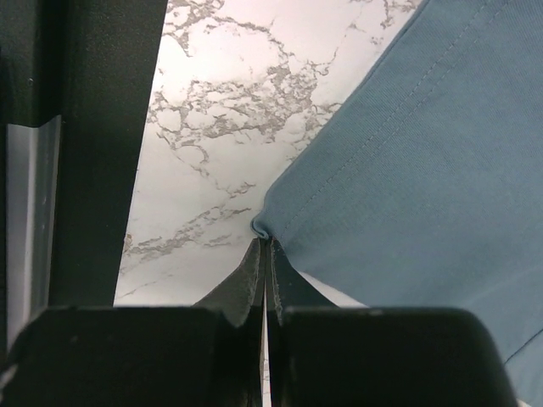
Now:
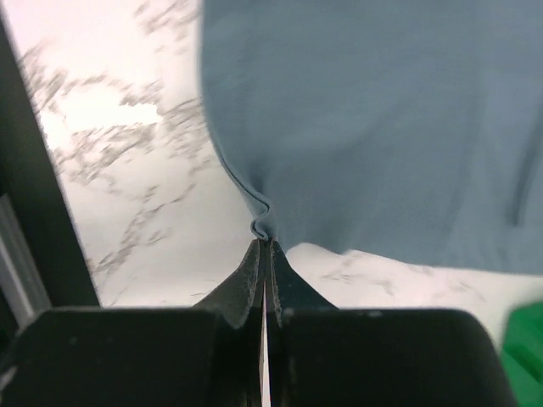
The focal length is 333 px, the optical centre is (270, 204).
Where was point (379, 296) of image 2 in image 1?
hidden
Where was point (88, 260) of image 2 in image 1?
[128, 236]
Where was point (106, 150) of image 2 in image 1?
[221, 118]
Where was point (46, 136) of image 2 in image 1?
[159, 70]
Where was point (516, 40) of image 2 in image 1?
out of view
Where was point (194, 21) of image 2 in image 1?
[412, 13]
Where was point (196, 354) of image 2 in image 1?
on the gripper
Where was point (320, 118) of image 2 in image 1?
[471, 186]
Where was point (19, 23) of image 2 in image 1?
out of view
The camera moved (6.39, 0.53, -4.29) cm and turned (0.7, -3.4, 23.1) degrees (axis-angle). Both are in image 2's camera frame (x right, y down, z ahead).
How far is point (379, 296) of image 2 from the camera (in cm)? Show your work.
In image 1: hidden, so can't triangulate
Depth: about 26.0 cm
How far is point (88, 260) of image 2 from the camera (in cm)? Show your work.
In image 1: (128, 236)
Lens distortion: small
Corrected for the turn = (128, 236) rotated by (-0.7, 3.4, -23.1) degrees = (174, 288)
Shift in x = 174 - 88 = 86 px
Pixels from centre = 174 - 270 = -96 px
Depth = (focal length * move right - pixels from centre * move ahead) / shift = (333 * 6.39 - (-96) * (-4.29)) / 86 = (2127.87 - 411.84) / 86 = 1716.03 / 86 = 20.0 cm
